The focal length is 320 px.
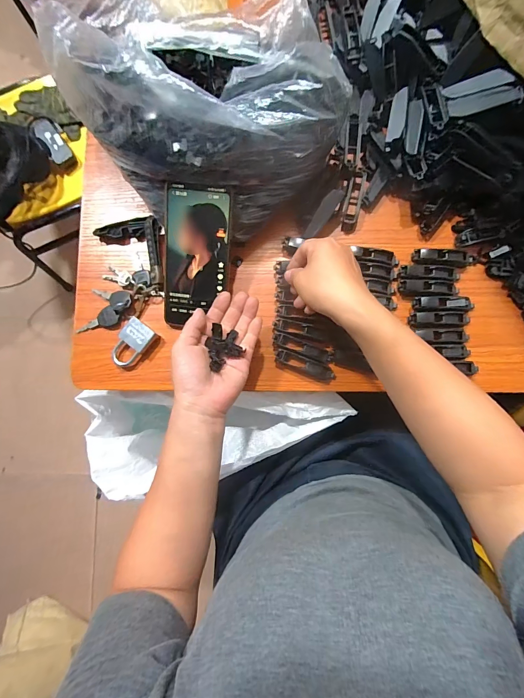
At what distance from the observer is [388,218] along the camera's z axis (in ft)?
1.392

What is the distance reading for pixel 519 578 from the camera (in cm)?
20.0

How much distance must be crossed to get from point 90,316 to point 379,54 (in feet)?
1.596

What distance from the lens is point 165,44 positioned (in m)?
0.373

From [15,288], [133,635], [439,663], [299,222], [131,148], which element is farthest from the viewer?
[15,288]

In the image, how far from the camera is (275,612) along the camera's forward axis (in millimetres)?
197

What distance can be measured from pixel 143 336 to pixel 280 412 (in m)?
0.204

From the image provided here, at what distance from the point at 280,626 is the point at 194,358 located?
0.714 feet

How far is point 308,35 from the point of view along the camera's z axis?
1.095ft

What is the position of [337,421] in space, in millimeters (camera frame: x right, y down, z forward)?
(104, 101, 437)

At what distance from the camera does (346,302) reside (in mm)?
292

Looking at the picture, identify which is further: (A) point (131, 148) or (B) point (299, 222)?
(B) point (299, 222)

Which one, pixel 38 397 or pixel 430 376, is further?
pixel 38 397

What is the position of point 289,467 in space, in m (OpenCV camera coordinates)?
(0.039, 0.169, 0.452)

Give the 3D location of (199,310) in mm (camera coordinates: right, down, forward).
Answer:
(-67, -41, 347)

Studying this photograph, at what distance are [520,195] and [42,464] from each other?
1390mm

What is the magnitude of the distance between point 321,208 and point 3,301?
111.6 centimetres

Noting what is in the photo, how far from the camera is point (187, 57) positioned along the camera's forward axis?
39.6 cm

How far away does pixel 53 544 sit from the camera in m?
1.086

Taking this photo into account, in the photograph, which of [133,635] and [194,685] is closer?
[194,685]

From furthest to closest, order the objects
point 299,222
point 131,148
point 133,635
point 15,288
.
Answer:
point 15,288 → point 299,222 → point 131,148 → point 133,635

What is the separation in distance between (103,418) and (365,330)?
39.1cm

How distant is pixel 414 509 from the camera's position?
36.2 cm
